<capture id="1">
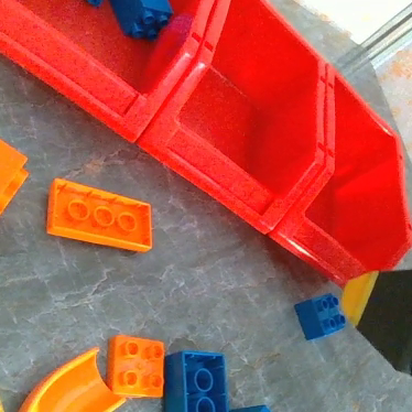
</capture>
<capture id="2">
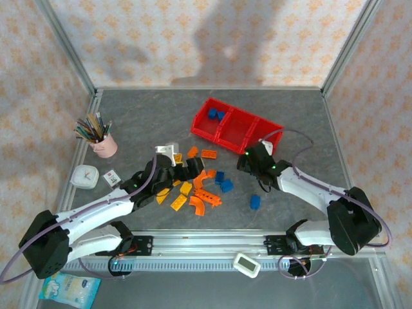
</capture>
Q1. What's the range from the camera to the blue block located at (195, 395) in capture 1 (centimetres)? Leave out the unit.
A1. 25.1

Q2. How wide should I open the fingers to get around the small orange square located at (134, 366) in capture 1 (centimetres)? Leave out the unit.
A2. 3.3

